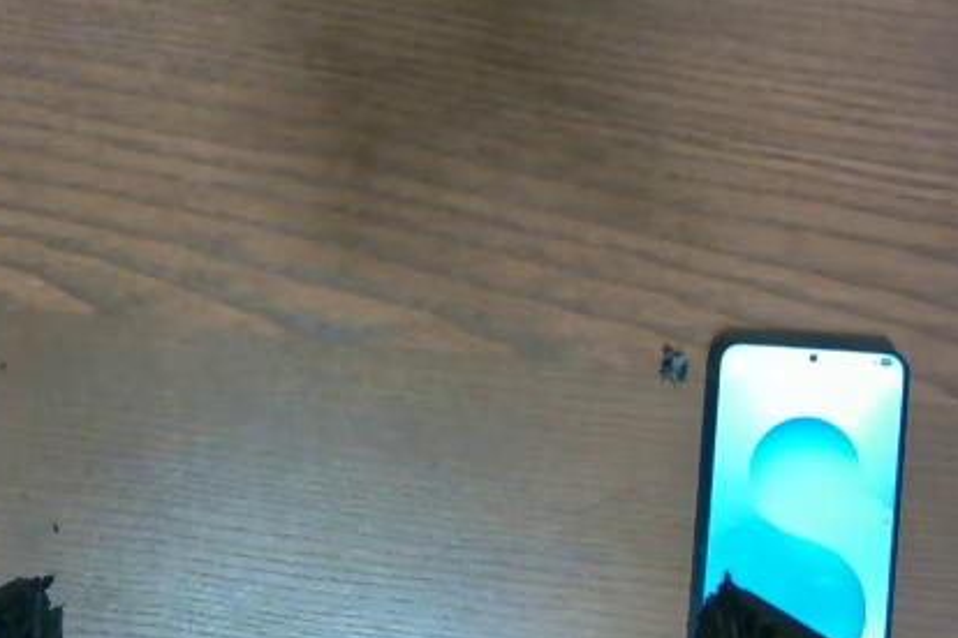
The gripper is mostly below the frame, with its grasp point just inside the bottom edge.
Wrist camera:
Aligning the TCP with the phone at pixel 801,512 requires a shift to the right.
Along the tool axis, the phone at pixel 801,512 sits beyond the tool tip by 6.3 in.
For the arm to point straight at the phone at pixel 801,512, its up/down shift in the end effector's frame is 4.1 in down.
